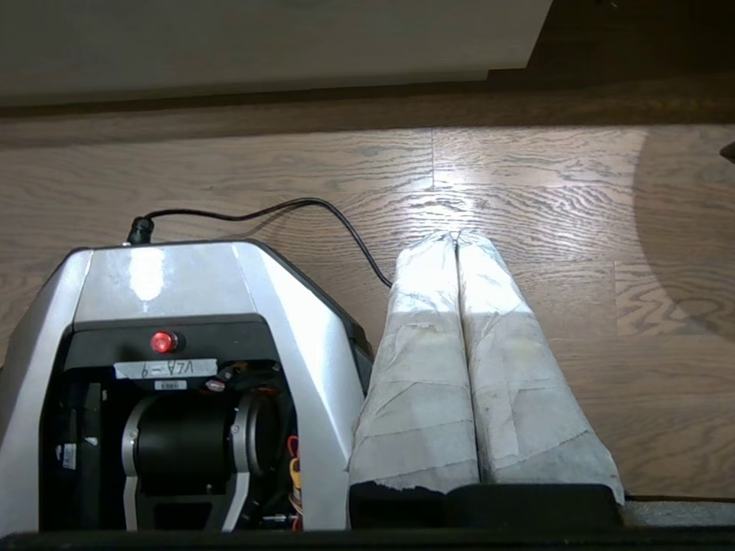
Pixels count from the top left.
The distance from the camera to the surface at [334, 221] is 855 millimeters.
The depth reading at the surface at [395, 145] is 850 millimeters.
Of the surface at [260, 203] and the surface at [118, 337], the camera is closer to the surface at [118, 337].
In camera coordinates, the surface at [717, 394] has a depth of 758 millimeters.
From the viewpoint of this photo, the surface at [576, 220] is 802 millimeters away.
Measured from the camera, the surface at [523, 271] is 806 millimeters away.
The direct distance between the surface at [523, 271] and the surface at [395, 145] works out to 306 millimeters.
